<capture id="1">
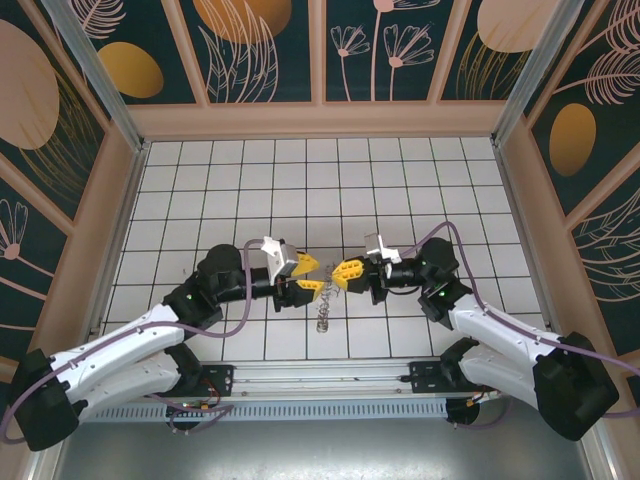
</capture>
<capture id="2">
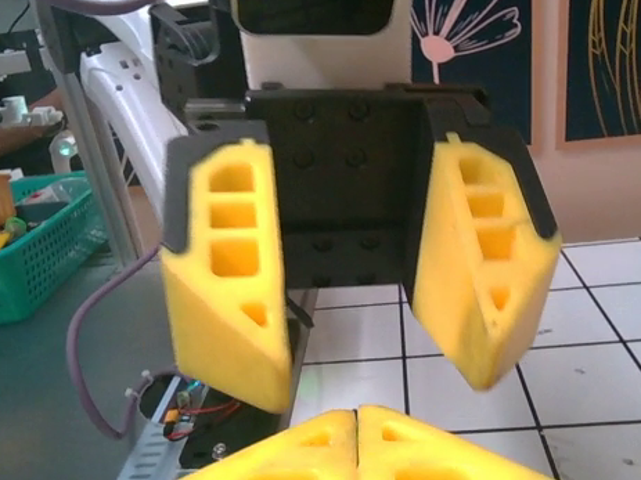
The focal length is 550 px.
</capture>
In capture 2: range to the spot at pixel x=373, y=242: 7 inches
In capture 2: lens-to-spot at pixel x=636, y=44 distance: 25 inches
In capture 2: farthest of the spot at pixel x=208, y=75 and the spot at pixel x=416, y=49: the spot at pixel x=416, y=49
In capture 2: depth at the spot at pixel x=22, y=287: 26 inches
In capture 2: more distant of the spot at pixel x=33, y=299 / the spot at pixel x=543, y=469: the spot at pixel x=33, y=299
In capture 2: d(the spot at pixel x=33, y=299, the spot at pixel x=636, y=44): 32 inches
